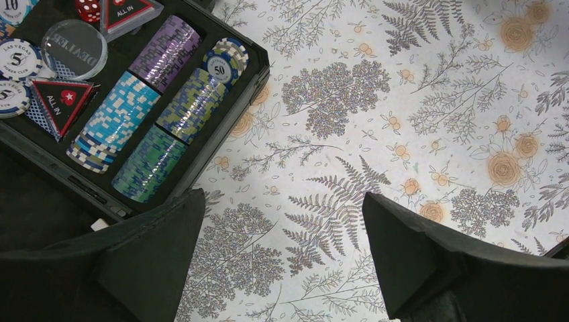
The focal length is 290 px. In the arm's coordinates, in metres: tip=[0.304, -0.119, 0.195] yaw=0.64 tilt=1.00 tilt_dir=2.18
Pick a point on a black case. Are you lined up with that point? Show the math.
Black case: at (26, 139)
Going straight down, the gripper lands at: (278, 200)
Offset right in the picture ≈ -0.241 m
Offset up in the picture ≈ 0.057 m
Picture right, in the arm's axes = (cos(yaw), sin(yaw)) = (cos(0.64), sin(0.64)) = (0.802, 0.597)
Picture up, in the arm's axes = (-sin(yaw), cos(yaw)) = (-0.597, 0.802)
Move = offset right · picture right + offset up · picture up = -0.241 · (0.802, 0.597) + 0.057 · (-0.597, 0.802) = (-0.227, -0.098) m
Target = tip + move = (0.304, -0.119) + (-0.227, -0.098) = (0.077, -0.217) m
Distance to move = √((-0.227)² + (-0.098)²) = 0.247 m
Lined up (within 0.02 m)? 0.247 ≥ 0.02, so no
